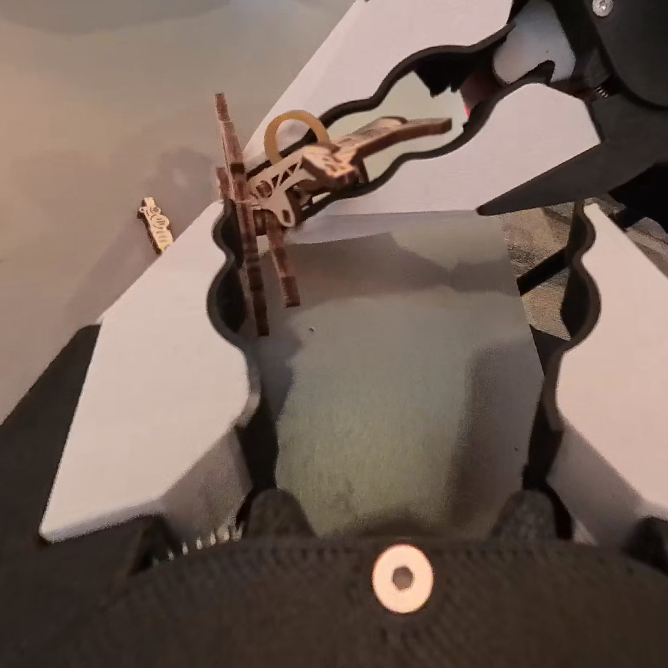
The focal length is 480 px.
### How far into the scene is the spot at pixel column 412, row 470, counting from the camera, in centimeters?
Approximately 18.3 cm.

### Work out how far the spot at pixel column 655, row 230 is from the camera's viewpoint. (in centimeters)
Approximately 239.8 cm.

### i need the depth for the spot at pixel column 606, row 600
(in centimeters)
Approximately 5.0 cm.

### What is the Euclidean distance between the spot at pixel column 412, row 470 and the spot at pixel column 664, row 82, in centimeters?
Approximately 14.8 cm.

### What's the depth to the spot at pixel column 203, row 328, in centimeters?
Approximately 9.1 cm.

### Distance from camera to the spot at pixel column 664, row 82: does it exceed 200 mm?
Nope.

